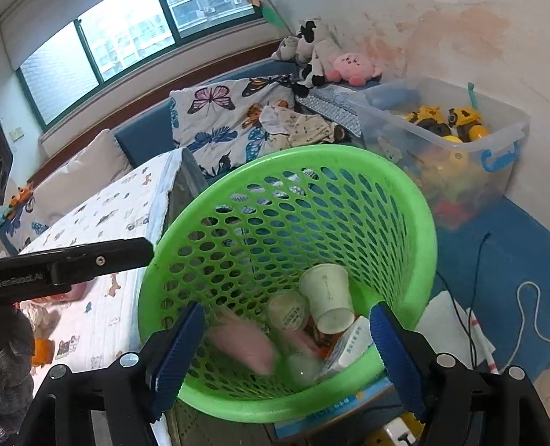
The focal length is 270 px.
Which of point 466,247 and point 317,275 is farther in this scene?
point 466,247

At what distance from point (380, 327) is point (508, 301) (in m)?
0.492

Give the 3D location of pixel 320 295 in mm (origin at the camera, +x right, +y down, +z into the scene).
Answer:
(60, 96, 345)

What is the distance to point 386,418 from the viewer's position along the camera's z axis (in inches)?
11.55

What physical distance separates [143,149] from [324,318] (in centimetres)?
124.9

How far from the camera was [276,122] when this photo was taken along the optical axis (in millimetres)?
1072

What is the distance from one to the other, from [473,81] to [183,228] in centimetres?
77.9

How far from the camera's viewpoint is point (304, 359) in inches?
13.38

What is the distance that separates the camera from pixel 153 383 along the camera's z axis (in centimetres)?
6.6

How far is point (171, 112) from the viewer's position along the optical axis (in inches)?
45.48

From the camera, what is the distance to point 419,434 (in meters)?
0.242

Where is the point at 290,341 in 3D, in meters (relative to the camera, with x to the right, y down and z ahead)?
(0.022, 0.169, 0.360)

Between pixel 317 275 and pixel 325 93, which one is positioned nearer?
pixel 317 275

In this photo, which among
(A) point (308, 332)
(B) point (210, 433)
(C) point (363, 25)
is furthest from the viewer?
(C) point (363, 25)

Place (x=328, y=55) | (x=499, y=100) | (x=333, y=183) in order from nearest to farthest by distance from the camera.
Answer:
(x=333, y=183)
(x=499, y=100)
(x=328, y=55)

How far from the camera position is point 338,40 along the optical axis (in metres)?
1.037

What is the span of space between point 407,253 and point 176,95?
125.8cm

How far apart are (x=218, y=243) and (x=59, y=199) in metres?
1.282

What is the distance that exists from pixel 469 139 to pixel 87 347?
81.3 centimetres

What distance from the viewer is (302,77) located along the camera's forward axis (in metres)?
1.158

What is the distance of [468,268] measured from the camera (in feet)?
1.485

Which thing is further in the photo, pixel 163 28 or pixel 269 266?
pixel 163 28

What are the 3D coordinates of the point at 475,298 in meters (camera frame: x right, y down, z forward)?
(0.384, 0.141, 0.401)
